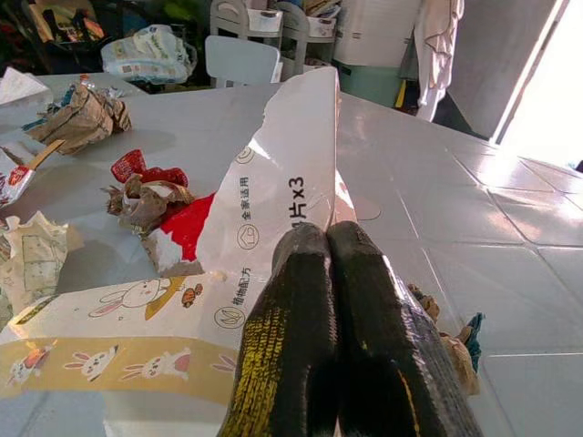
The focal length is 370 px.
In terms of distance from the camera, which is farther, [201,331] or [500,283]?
[500,283]

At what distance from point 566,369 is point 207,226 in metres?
0.248

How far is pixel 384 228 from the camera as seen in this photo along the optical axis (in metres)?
0.354

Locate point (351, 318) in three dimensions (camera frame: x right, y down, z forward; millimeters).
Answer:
(10, 19, 64)

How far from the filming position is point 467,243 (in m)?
0.352

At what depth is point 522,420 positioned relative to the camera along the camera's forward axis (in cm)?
20.2

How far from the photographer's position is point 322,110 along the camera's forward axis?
0.130 m

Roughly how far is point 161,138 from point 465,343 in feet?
1.251

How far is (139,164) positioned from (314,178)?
0.208 meters

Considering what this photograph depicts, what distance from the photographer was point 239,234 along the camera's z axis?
0.456ft

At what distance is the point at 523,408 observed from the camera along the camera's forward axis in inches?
8.19

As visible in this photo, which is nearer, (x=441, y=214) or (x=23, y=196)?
(x=23, y=196)

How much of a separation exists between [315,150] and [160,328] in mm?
83

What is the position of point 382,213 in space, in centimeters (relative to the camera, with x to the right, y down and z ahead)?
(9.3, 0.3, 37.9)

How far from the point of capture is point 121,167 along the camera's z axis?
0.279 m

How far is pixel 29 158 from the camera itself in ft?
1.119

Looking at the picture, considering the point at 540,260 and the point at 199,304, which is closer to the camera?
the point at 199,304

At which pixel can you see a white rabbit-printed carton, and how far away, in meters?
(274, 174), 0.135 meters
